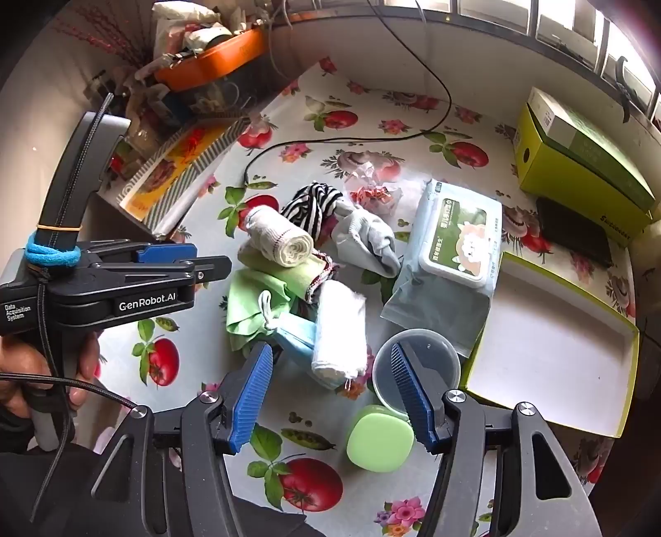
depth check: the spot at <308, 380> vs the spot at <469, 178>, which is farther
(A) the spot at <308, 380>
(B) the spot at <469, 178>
(B) the spot at <469, 178>
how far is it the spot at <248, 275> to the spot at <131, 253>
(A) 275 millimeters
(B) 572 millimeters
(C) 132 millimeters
(C) 132 millimeters
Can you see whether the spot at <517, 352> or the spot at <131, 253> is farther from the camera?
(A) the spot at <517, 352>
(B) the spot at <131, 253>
(A) the spot at <517, 352>
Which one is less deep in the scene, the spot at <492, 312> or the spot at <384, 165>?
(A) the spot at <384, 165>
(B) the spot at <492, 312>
(B) the spot at <492, 312>
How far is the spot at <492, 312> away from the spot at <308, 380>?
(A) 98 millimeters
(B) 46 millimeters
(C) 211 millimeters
(C) 211 millimeters
